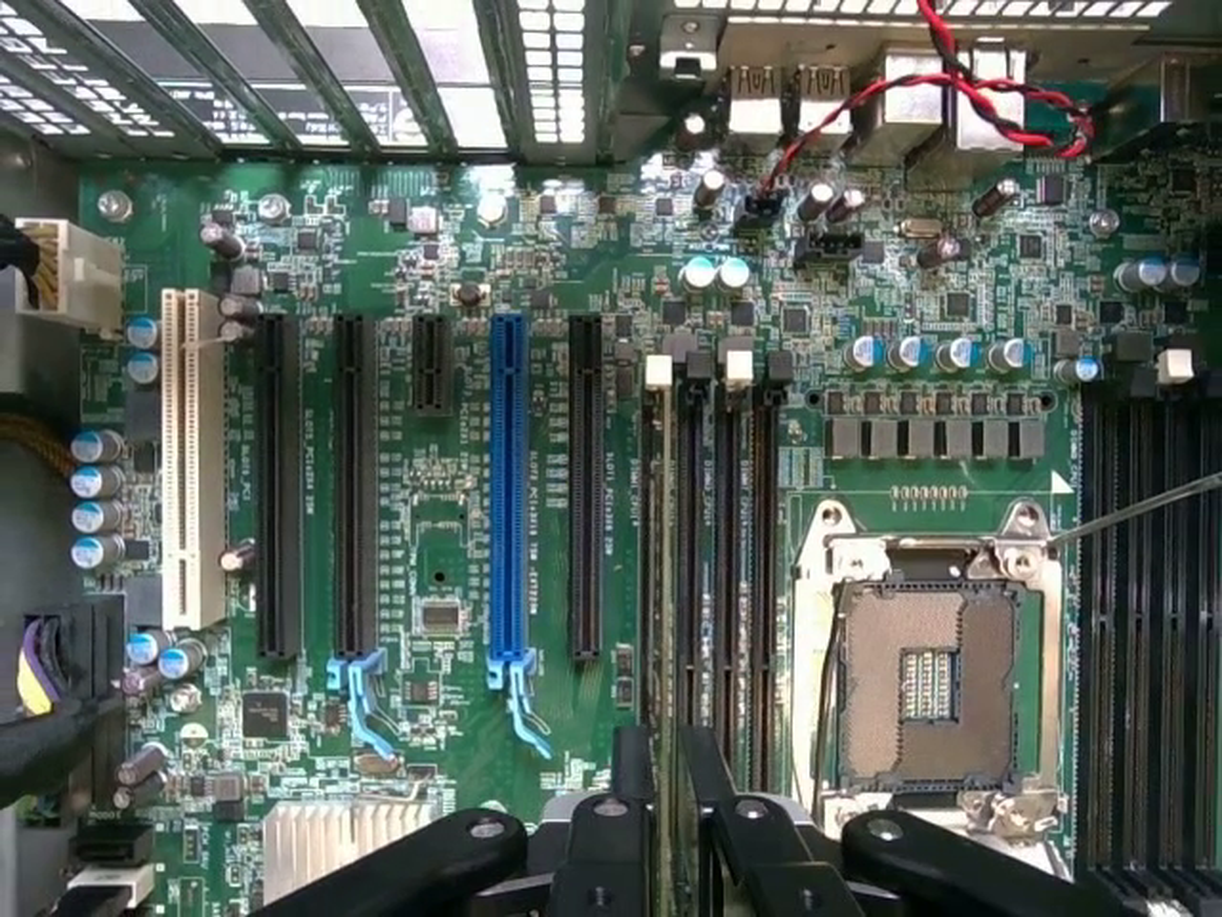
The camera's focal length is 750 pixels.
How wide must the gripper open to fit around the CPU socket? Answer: Looks like 4.8 cm.
